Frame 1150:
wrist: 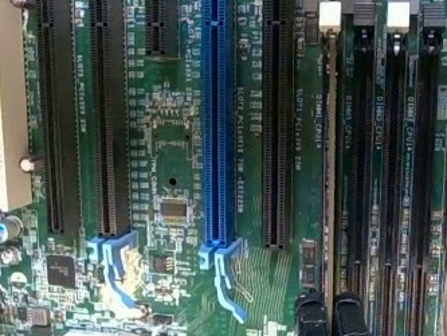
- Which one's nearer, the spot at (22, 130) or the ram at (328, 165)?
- The ram at (328, 165)
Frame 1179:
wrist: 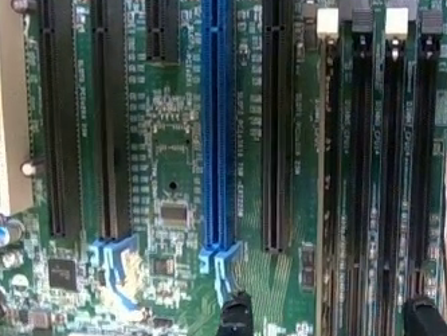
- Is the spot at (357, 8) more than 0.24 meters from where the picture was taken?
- No
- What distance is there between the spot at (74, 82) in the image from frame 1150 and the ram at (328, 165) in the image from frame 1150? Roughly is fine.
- 0.10 meters
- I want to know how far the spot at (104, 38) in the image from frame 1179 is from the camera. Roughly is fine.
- 0.19 meters
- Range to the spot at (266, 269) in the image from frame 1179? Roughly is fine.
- 0.19 meters
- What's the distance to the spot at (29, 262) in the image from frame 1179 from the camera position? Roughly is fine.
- 0.22 meters
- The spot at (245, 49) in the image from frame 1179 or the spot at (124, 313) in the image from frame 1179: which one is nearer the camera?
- The spot at (245, 49) in the image from frame 1179
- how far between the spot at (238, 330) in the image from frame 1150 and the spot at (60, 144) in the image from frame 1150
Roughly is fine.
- 0.09 meters
